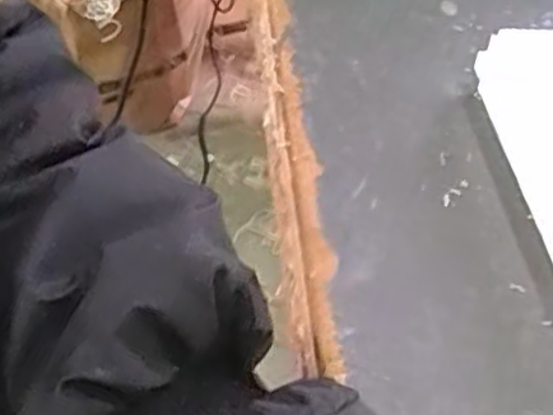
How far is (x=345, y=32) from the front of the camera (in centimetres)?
57.6

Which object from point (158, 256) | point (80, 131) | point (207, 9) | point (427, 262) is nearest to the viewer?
point (158, 256)

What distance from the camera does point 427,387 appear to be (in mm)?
380

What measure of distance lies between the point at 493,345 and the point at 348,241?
0.288 ft

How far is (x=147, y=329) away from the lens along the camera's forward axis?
257mm

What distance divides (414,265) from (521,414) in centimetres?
9.2

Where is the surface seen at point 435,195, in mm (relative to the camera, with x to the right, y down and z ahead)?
(90, -7, 469)

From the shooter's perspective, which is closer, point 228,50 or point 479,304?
point 479,304

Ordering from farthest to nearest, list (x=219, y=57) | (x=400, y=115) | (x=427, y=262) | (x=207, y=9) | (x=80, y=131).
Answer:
1. (x=219, y=57)
2. (x=207, y=9)
3. (x=400, y=115)
4. (x=427, y=262)
5. (x=80, y=131)

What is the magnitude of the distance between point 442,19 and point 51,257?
427mm

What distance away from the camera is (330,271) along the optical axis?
1.381ft

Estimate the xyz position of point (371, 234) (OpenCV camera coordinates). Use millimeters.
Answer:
(50, 14, 438)

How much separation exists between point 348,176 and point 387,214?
0.110 ft

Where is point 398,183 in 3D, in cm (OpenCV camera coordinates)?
(7.0, -1.4, 47.4)

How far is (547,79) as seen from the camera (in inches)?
21.33

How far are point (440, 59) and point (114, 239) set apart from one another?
36.9 cm

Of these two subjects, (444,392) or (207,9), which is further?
(207,9)

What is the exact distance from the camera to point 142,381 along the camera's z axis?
0.258 meters

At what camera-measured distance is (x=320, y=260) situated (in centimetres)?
43.2

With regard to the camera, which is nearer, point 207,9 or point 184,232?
point 184,232

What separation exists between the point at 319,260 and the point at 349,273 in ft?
0.072

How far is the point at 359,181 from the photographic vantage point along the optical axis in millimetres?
464

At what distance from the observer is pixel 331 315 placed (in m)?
0.403
